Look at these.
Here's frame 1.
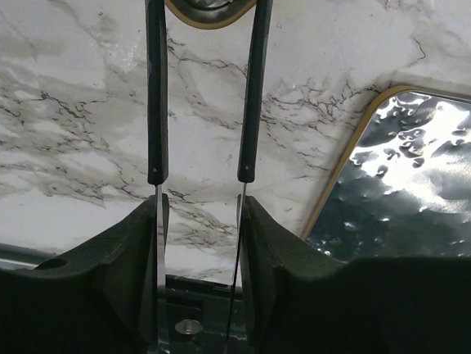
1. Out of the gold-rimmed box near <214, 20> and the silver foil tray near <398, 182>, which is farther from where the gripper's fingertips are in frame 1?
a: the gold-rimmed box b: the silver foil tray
b: the silver foil tray
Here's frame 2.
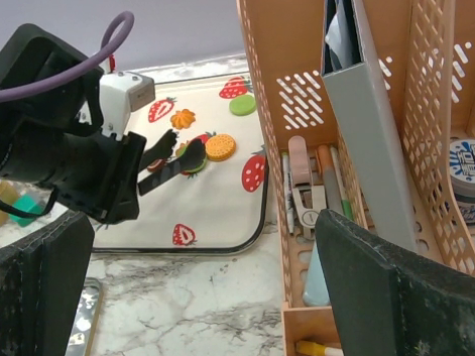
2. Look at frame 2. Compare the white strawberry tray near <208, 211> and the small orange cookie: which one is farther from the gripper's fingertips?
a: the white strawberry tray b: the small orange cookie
b: the small orange cookie
